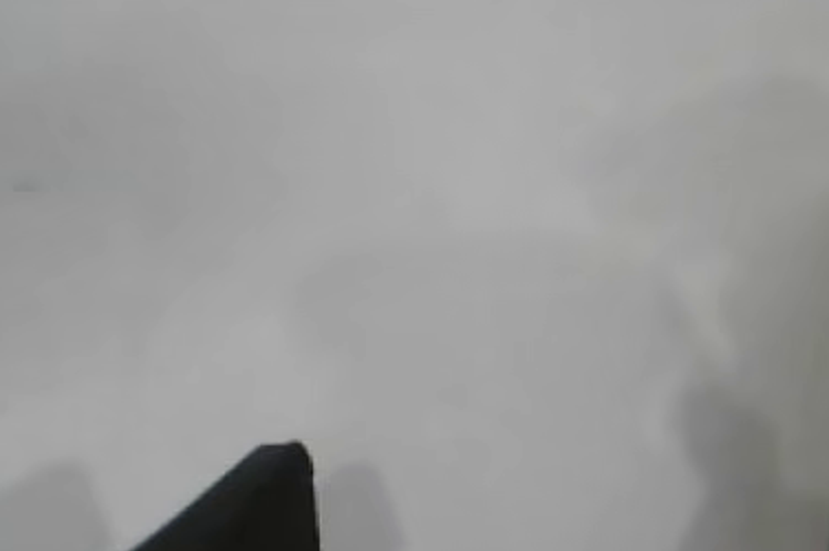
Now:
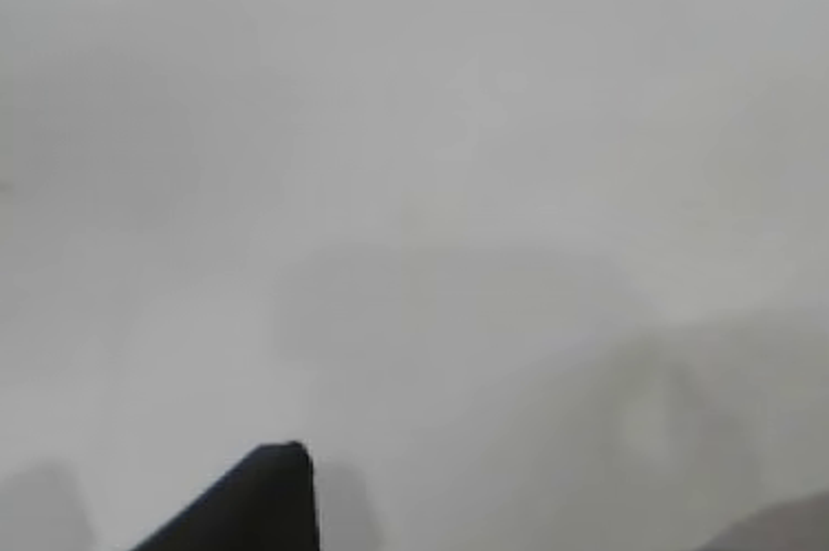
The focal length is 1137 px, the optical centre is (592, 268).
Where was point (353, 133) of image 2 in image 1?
[367, 127]
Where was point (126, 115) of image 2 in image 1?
[138, 112]
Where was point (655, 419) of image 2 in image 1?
[677, 413]
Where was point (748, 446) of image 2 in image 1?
[772, 439]
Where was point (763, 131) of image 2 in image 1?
[784, 119]
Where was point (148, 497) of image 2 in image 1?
[164, 496]
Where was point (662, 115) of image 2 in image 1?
[680, 104]
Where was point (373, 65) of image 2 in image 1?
[386, 58]
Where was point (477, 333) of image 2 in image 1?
[494, 328]
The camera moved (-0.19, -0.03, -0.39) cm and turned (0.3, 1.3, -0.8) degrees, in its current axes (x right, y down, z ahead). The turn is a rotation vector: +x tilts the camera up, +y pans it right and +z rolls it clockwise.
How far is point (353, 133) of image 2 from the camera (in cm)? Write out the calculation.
In image 1: (367, 127)
Lens distortion: small
Without the rotation = (367, 127) rotated by (-0.3, -1.3, 0.8) degrees = (342, 129)
Parallax in x = 342 - 353 = -11 px
Pixels from centre = 342 - 592 = -250 px
Depth = (focal length · move right - pixels from centre · move ahead) / parallax = (1137 · (-0.19) - (-250) · (-0.39)) / (-11) = (-216.03 - 97.5) / (-11) = -313.53 / (-11) = 28.5 cm
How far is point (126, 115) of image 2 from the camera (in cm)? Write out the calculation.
In image 1: (138, 112)
Lens distortion: small
Without the rotation = (138, 112) rotated by (-0.3, -1.3, 0.8) degrees = (110, 110)
Parallax in x = 110 - 126 = -16 px
Pixels from centre = 110 - 592 = -482 px
Depth = (focal length · move right - pixels from centre · move ahead) / parallax = (1137 · (-0.19) - (-482) · (-0.39)) / (-16) = (-216.03 - 187.98) / (-16) = -404.01 / (-16) = 25.3 cm
